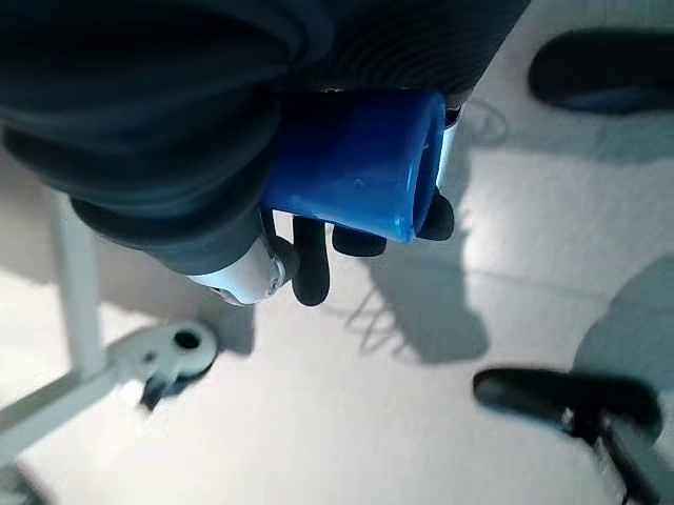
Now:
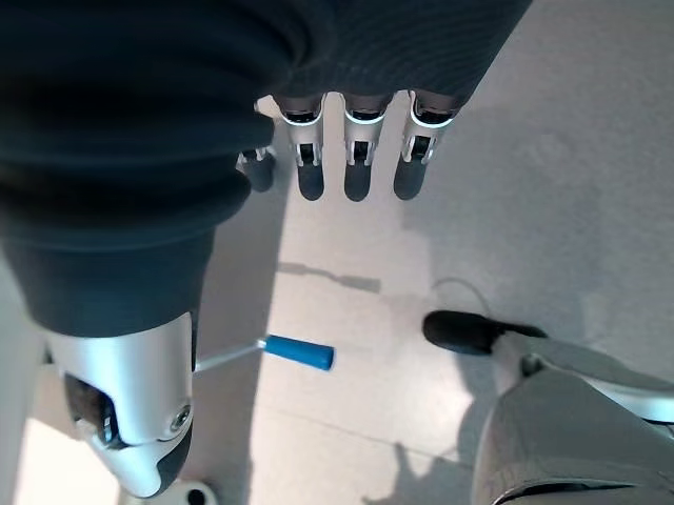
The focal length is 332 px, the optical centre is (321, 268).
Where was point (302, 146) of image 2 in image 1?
moved
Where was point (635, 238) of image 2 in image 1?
out of view
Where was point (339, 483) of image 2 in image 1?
[363, 317]
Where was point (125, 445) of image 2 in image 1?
moved
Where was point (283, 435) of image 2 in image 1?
hidden
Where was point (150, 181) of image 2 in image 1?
on the gripper
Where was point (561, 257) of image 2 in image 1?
out of view
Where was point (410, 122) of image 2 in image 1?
moved
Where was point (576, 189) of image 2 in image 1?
out of view
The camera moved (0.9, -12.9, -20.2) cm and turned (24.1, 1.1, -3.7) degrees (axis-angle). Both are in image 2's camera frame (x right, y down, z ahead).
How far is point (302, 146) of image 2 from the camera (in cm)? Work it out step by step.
Same point in image 1: it moved, so can't triangulate
Depth by eye ≈ 17.1 cm
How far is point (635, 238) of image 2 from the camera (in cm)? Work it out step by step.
Same point in image 1: out of view, so can't triangulate
Depth by eye ≈ 51.0 cm
